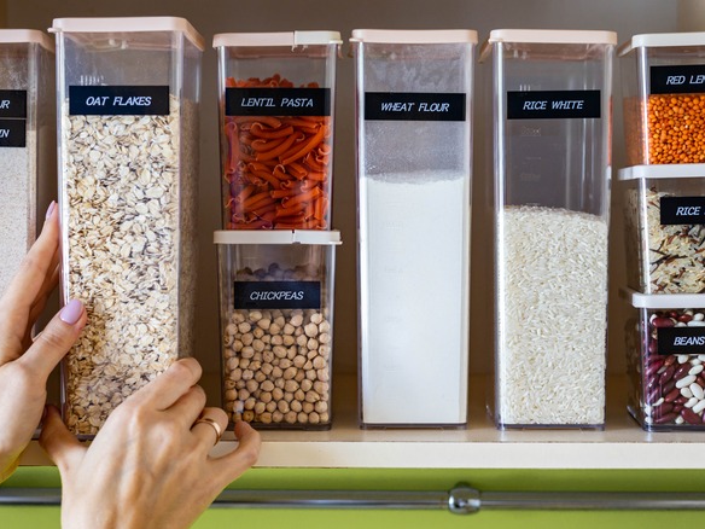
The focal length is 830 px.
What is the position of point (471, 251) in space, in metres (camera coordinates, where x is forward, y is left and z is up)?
(0.89, -0.13, 0.01)

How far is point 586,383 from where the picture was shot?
2.88 feet

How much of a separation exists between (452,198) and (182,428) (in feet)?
1.16

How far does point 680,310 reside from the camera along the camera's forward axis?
88 centimetres

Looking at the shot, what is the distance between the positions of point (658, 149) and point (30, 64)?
656 mm

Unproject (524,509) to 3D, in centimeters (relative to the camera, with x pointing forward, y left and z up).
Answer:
(119, -24, -35)

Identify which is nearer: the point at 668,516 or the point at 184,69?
the point at 184,69

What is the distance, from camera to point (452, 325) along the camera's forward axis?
88 cm

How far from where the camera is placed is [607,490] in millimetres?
1241

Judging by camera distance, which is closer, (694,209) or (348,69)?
(694,209)

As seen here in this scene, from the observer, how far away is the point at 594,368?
34.6 inches

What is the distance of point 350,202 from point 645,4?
485mm

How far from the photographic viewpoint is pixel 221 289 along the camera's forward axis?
34.7 inches

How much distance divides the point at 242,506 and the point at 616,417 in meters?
0.54

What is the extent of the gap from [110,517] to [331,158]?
41 cm

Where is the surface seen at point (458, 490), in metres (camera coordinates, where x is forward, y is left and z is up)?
(1.20, -0.15, -0.33)

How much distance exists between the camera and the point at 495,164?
34.5 inches

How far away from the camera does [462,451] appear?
0.84 metres

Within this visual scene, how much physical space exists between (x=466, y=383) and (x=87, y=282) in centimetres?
41

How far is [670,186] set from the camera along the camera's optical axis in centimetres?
87

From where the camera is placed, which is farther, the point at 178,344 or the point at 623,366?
the point at 623,366
